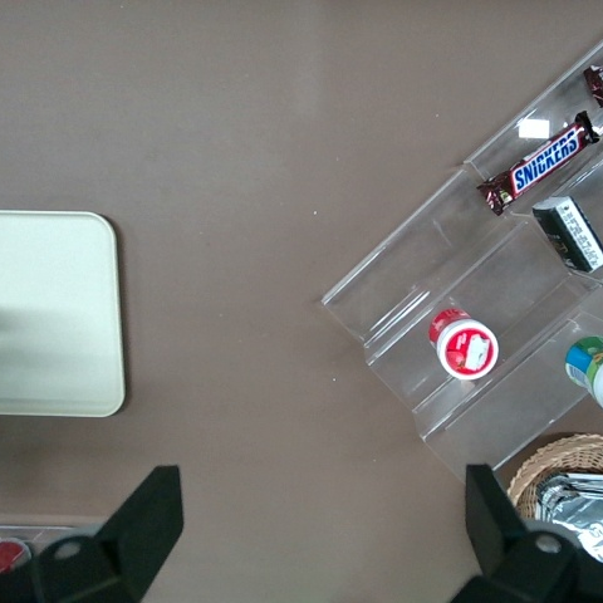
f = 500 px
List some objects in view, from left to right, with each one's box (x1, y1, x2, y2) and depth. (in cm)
red white jar: [428, 308, 499, 381]; 41.7 cm
chocolate bar: [477, 112, 599, 215]; 51.0 cm

